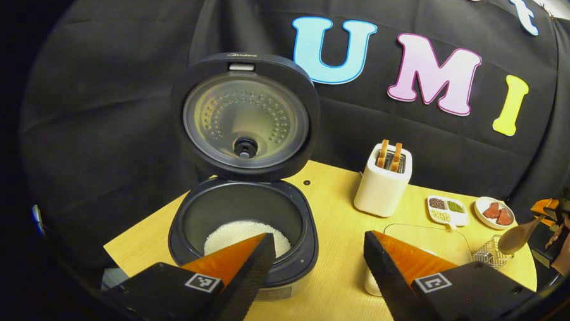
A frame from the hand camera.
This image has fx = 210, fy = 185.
Query: Guess how far point (179,25) is from the lens.
Options: 31 cm | 64 cm | 129 cm
Result: 64 cm
Query: Which is closer: point (171,58), point (438,126)?
Options: point (438,126) | point (171,58)
Result: point (438,126)
Query: For this image, is the camera closer to point (461,81) or not, when compared with point (450,154)?
Options: No | Yes
Result: Yes
Query: Work out how far point (470,62) is from the camera's viewpoint.
Options: 12 cm | 39 cm | 26 cm | 18 cm
Result: 39 cm
Query: Work out how far point (426,215) is from the camera's viewpoint.
Options: 11 cm | 30 cm | 49 cm | 18 cm
Result: 49 cm
Query: Can you measure point (470,62) to point (461,81)?
Options: 6 cm | 30 cm | 10 cm | 18 cm
Result: 10 cm
